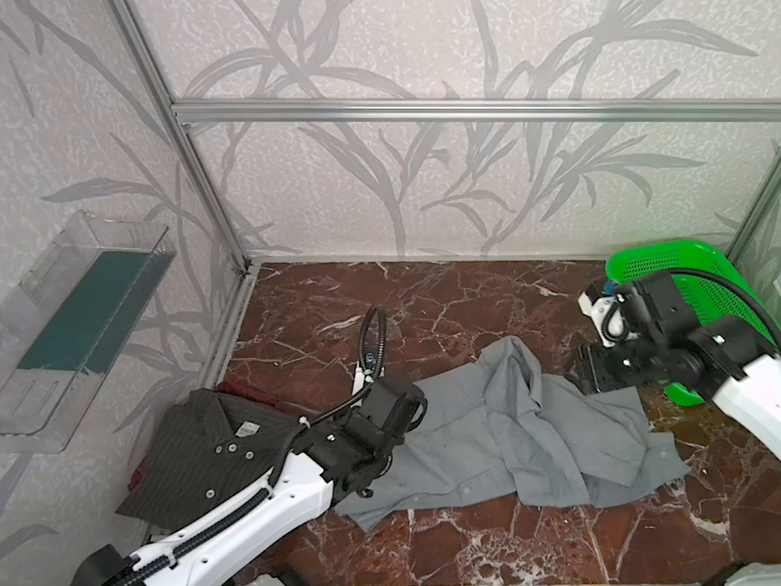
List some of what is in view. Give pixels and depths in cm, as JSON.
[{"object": "dark striped folded shirt", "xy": [203, 434], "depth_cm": 88.7}]
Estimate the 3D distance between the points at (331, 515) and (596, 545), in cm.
44.1
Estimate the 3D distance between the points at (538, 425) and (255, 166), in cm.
78.4
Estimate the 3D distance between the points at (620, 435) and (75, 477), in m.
0.860
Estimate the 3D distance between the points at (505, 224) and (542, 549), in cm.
70.5
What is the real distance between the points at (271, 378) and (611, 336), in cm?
70.1
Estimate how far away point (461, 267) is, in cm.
124.1
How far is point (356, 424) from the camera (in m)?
0.634
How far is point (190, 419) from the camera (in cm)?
90.3
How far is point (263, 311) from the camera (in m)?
1.151
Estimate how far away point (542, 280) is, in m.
1.217
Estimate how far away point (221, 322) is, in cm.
119.3
